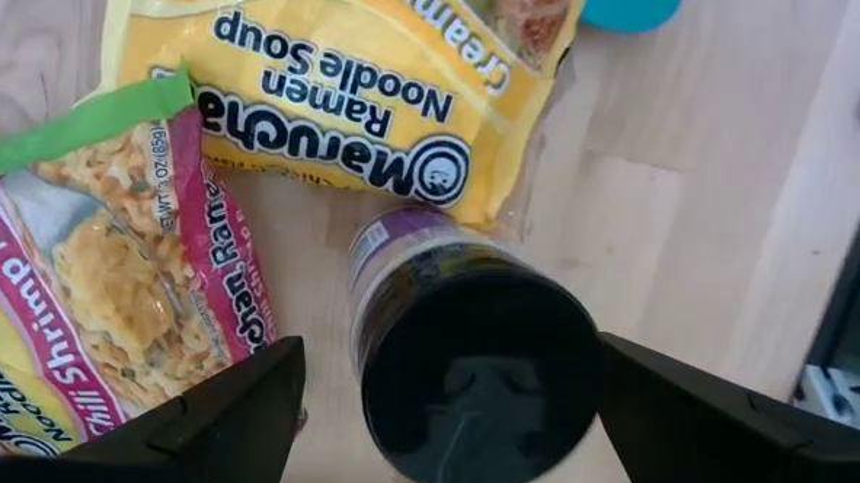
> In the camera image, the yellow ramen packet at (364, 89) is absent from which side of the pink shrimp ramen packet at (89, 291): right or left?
left
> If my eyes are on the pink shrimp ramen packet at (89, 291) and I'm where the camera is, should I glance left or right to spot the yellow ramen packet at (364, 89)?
right
